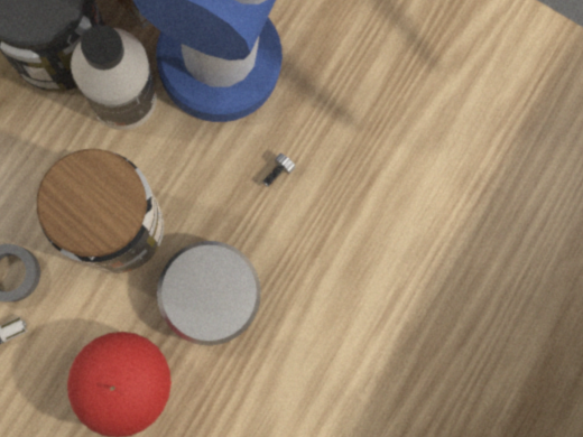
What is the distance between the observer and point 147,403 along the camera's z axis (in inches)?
22.53

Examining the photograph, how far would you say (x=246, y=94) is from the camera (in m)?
0.643

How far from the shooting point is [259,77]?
2.120ft

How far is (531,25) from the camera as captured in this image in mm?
715

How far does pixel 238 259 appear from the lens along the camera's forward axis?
624 mm

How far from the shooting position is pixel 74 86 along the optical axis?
65.4 cm

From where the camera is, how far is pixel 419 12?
70.6 cm

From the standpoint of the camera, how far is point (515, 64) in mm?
708

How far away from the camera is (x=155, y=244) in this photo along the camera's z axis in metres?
0.616
